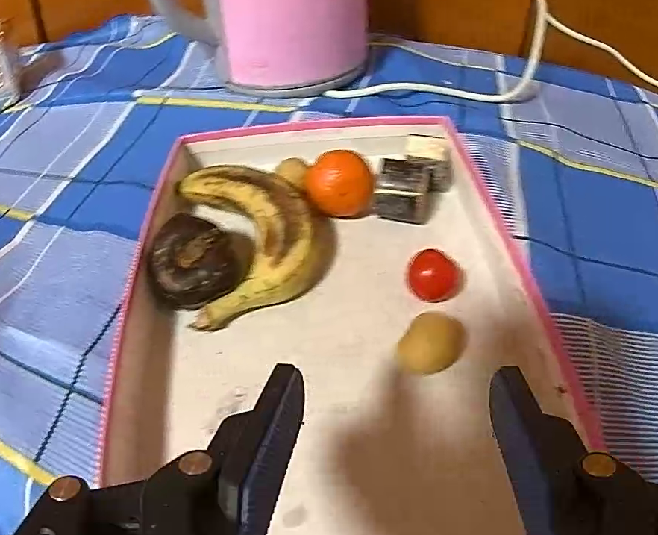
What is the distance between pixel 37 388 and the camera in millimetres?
200

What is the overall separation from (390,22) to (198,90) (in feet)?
0.813

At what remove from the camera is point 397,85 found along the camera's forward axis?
36.9 centimetres

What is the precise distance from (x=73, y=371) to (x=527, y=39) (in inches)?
21.60

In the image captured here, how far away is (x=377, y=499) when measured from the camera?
6.45 inches

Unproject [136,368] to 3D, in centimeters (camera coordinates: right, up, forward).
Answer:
(-8.8, -4.6, 19.2)

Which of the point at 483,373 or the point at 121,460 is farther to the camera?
the point at 483,373

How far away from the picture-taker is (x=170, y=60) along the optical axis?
18.30 inches

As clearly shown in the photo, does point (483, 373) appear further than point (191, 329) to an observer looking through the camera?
No

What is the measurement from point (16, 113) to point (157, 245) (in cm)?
39.2

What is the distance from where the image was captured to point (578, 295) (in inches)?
8.95

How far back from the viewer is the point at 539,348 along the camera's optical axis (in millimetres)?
186

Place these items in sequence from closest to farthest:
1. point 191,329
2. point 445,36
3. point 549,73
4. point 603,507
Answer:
point 603,507, point 191,329, point 549,73, point 445,36

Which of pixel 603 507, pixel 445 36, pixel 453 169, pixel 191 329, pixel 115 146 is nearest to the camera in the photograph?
pixel 603 507

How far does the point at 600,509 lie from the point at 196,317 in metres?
0.193

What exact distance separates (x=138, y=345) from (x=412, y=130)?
0.218 m

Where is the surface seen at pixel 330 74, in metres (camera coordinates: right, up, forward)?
(-0.002, 0.164, 0.368)

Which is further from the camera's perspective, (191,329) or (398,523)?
(191,329)

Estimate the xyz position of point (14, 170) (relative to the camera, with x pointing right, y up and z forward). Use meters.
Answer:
(-0.298, 0.085, 0.348)

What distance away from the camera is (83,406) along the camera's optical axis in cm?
19.3

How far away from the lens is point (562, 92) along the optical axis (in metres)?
0.400

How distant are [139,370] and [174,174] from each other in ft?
0.440

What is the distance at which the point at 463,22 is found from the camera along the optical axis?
46.5 centimetres
